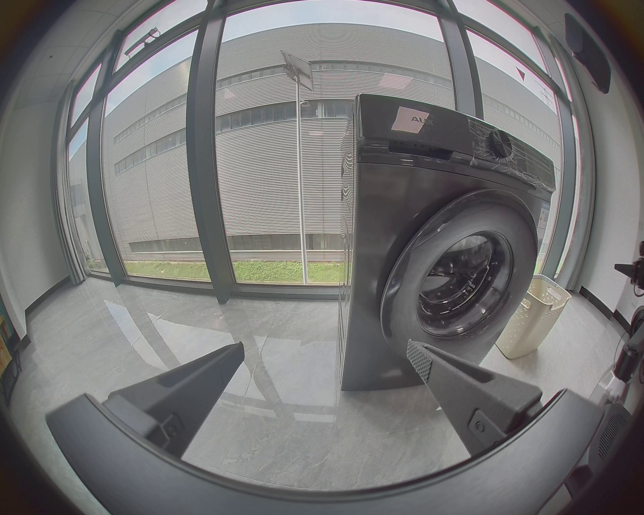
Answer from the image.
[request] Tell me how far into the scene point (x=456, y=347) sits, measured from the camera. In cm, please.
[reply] 42.5cm
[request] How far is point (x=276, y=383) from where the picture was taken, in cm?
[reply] 56.7cm
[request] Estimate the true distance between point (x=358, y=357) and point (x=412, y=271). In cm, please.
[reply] 29.7cm
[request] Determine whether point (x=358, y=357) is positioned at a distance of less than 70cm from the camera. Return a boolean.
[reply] true
